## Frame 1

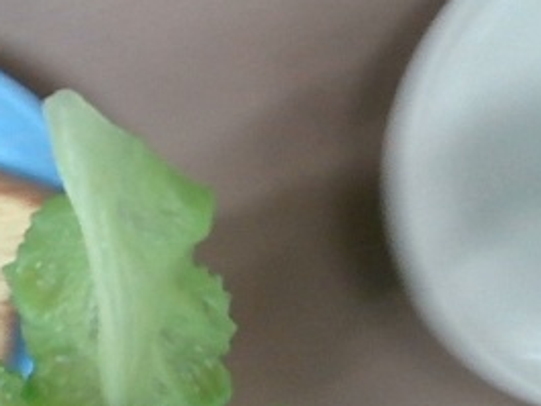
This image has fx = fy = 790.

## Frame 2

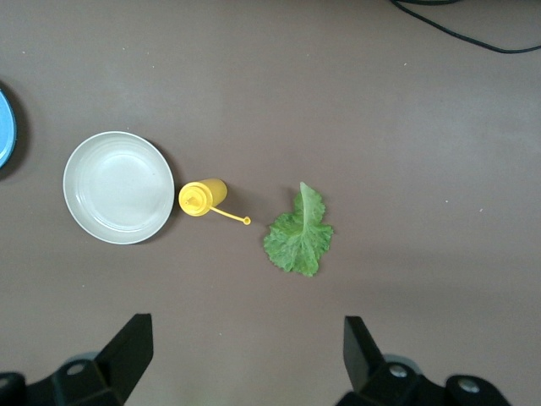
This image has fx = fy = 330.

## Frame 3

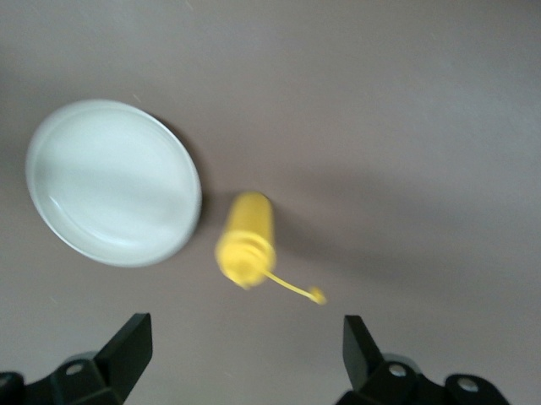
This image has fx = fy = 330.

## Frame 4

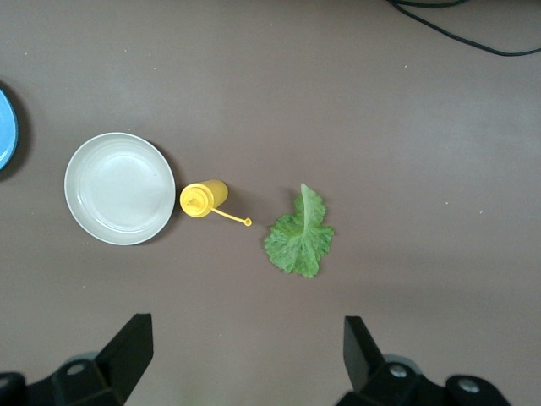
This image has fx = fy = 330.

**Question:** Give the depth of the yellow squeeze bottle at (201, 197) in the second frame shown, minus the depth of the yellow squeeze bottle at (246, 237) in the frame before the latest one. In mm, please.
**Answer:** 136 mm.

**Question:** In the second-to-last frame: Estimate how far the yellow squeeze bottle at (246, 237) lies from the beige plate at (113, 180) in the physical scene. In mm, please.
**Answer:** 200 mm.

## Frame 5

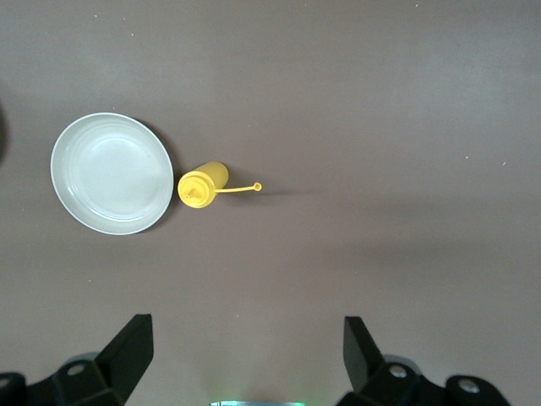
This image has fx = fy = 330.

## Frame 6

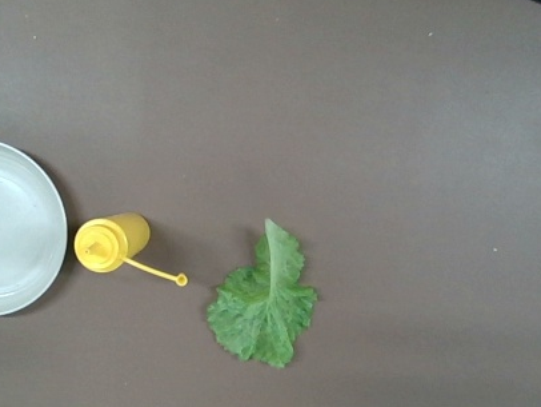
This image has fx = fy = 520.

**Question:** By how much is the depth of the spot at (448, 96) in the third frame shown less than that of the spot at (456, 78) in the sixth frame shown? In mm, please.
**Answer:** 216 mm.

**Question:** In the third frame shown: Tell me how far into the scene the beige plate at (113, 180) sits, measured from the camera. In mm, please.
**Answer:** 395 mm.

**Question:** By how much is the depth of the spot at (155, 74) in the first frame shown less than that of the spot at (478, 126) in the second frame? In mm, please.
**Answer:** 254 mm.

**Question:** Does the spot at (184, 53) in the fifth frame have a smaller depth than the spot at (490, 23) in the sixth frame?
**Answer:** Yes.

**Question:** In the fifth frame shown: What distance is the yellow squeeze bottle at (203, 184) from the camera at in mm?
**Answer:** 398 mm.

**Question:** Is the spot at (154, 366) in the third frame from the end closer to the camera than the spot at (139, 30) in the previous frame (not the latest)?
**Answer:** No.

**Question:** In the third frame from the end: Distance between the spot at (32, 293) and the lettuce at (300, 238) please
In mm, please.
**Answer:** 529 mm.

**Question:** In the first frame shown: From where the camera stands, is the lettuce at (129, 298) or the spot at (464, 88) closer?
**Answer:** The lettuce at (129, 298).

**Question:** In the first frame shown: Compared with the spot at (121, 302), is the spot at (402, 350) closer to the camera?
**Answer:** No.

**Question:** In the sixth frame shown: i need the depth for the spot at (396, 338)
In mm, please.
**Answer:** 606 mm.

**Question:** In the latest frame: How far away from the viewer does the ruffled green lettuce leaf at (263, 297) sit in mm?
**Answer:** 572 mm.

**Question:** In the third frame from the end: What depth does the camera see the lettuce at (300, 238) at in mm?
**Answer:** 577 mm.

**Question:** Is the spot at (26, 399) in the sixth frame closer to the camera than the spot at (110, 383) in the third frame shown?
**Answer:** No.

